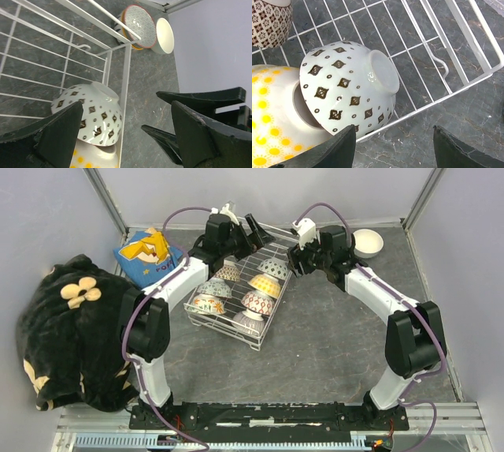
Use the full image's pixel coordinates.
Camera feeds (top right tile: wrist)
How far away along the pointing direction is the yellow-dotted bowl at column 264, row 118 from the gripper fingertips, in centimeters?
1.5 cm.
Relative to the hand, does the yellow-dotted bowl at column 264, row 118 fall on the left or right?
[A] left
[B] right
[A] left
